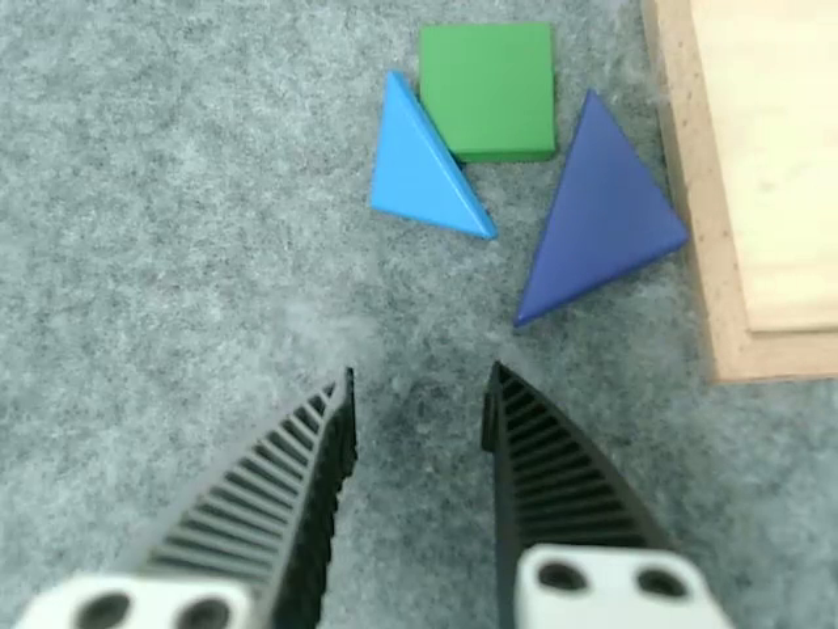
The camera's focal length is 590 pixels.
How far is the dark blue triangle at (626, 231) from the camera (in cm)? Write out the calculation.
Physical size ≈ 3.3 cm
Opposite edges: (551, 207), (679, 248)
Apparent size = √((679 − 551)² + (248 − 207)²) = 134 px
Distance from the camera = focal length × physical size ÷ apparent size = 590 × 3.3 ÷ 134 = 14.5 cm
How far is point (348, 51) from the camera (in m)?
0.173
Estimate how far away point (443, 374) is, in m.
0.150
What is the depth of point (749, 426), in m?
0.144
